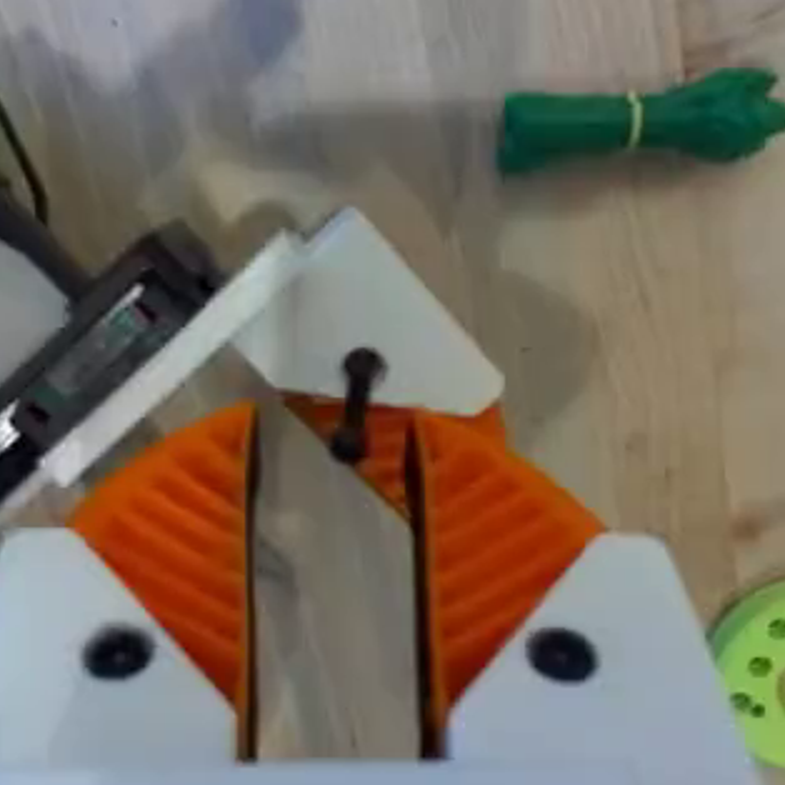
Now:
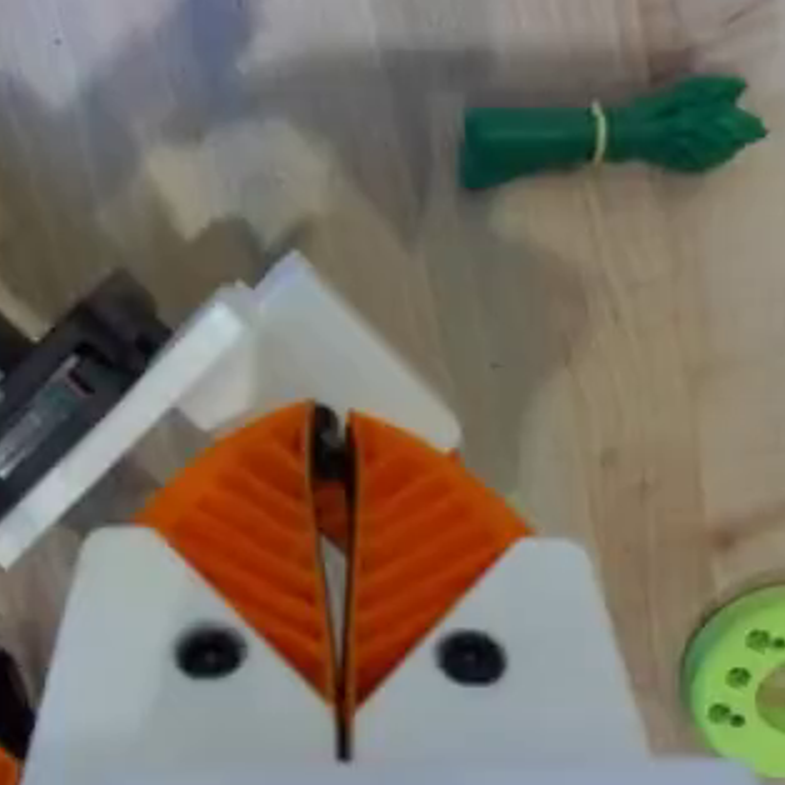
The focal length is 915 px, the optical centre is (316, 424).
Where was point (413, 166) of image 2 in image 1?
[452, 151]
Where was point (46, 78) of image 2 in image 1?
[102, 59]
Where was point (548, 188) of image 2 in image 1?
[582, 176]
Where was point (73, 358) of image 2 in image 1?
[138, 288]
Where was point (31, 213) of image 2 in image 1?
[80, 189]
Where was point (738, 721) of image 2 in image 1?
[759, 711]
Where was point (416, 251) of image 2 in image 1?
[452, 234]
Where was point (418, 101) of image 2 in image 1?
[459, 88]
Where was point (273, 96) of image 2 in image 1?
[319, 80]
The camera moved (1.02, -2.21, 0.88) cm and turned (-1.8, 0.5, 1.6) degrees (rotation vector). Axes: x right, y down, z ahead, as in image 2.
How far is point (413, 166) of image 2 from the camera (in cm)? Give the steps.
Same point in image 1: (452, 151)
Lens distortion: small
Without the rotation = (452, 151) rotated by (1.8, -0.5, -1.6) degrees = (437, 116)
Shift in y = 116 - 166 = -50 px
Pixels from centre = 116 - 424 = -308 px
Depth = (focal length · move down - pixels from centre · move ahead) / shift = (915 · (-2.21) - (-308) · 0.88) / (-50) = (-2022.15 - (-271.04)) / (-50) = -1751.11 / (-50) = 35.0 cm
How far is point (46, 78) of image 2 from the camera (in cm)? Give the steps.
Same point in image 1: (102, 59)
Lens distortion: small
Without the rotation = (102, 59) rotated by (1.8, -0.5, -1.6) degrees = (80, 31)
Shift in y = 31 - 78 = -47 px
Pixels from centre = 31 - 424 = -393 px
Depth = (focal length · move down - pixels from centre · move ahead) / shift = (915 · (-2.21) - (-393) · 0.88) / (-47) = (-2022.15 - (-345.84)) / (-47) = -1676.31 / (-47) = 35.7 cm
